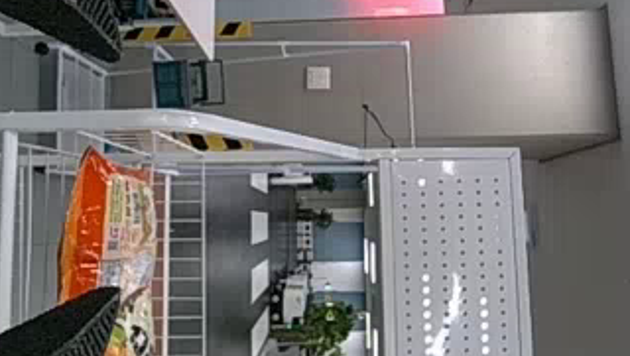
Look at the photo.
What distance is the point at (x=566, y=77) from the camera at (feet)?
approx. 7 feet
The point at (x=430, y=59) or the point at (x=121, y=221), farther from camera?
the point at (x=430, y=59)
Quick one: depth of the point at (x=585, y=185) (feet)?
approx. 8 feet
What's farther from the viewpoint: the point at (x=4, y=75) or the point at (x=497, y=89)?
the point at (x=497, y=89)
